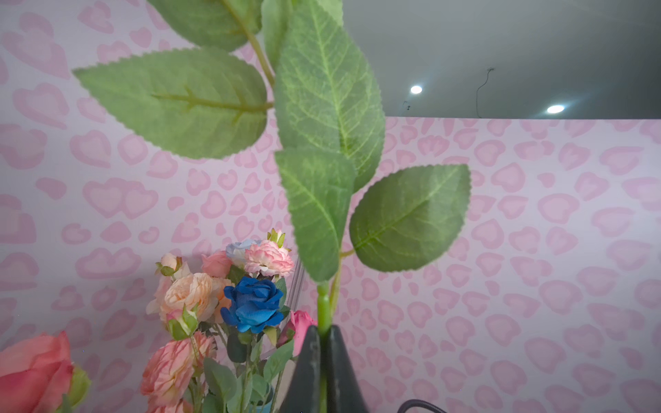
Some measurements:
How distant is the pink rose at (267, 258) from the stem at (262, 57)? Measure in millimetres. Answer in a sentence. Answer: As the crow flies, the stem at (262, 57) to the pink rose at (267, 258) is 271 mm.
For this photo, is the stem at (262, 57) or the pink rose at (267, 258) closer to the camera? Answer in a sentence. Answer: Of the stem at (262, 57) and the pink rose at (267, 258), nearest the camera position is the stem.
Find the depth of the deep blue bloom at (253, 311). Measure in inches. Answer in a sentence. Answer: In camera coordinates, the deep blue bloom at (253, 311) has a depth of 10.2 in.
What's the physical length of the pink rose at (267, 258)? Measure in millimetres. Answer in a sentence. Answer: The estimate for the length of the pink rose at (267, 258) is 65 mm.
